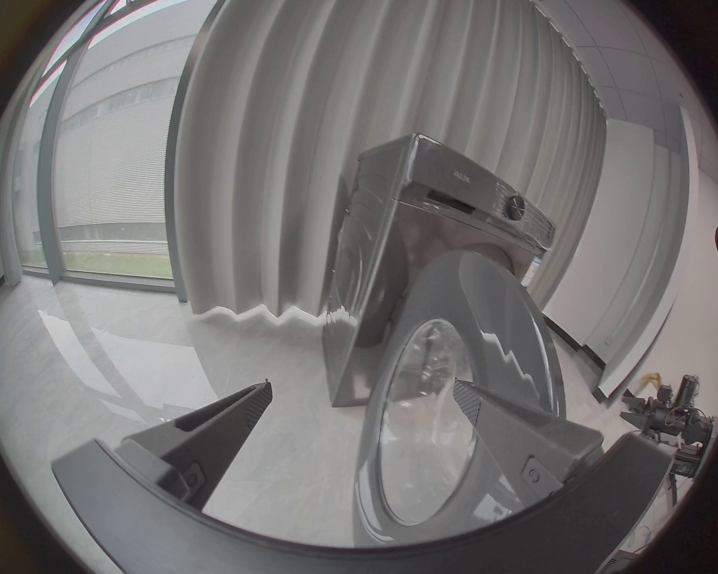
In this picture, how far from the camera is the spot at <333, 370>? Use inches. 25.7 inches.
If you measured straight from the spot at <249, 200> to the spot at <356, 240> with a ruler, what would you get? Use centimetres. Around 51.8 centimetres.
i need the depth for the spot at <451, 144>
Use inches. Depth: 29.5 inches.
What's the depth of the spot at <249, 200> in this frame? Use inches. Around 27.0 inches.
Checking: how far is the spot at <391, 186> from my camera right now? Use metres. The camera is 0.329 metres from the spot at <391, 186>.
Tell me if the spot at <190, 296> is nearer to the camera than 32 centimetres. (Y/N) N
